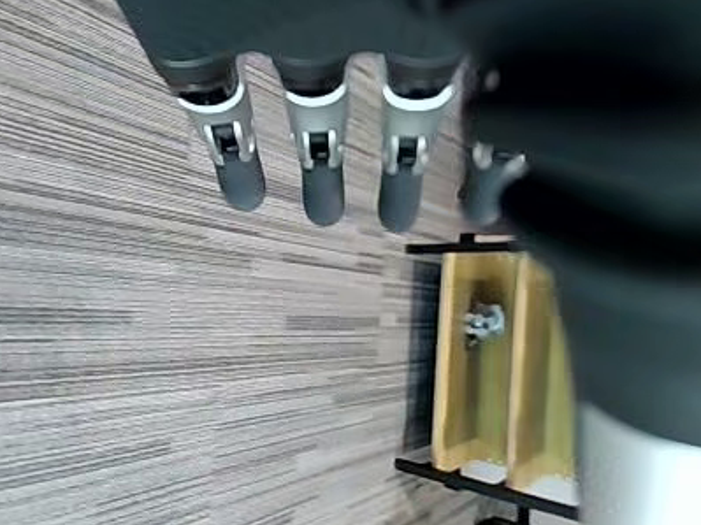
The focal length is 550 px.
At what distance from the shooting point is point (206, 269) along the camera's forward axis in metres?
0.861

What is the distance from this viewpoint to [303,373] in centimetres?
102.7

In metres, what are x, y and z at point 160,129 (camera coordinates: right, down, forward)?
(-0.258, -0.182, 0.797)

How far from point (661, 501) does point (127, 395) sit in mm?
799

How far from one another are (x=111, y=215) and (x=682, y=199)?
0.774 metres

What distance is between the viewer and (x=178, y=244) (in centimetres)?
82.2

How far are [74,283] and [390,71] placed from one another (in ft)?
2.244

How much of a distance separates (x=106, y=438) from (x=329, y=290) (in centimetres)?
46.9

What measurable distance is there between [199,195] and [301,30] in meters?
0.793

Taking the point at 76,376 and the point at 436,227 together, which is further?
the point at 436,227

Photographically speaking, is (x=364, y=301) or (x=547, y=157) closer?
(x=547, y=157)

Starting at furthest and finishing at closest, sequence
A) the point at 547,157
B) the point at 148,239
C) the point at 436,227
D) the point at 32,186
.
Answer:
1. the point at 436,227
2. the point at 148,239
3. the point at 32,186
4. the point at 547,157

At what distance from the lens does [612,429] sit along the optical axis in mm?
63

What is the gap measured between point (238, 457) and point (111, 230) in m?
0.418

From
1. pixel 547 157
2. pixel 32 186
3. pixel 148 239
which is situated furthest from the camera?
pixel 148 239

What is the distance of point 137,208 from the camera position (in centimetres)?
77.4

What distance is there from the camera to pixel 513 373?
45.49 inches

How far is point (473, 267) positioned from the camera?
4.402ft

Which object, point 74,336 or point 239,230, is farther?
point 239,230

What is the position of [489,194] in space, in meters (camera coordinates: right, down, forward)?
(0.035, -0.017, 0.135)

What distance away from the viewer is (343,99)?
15.4cm

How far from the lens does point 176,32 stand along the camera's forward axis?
9.1 centimetres

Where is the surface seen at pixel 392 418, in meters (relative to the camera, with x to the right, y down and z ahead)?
(0.099, 0.372, 1.275)
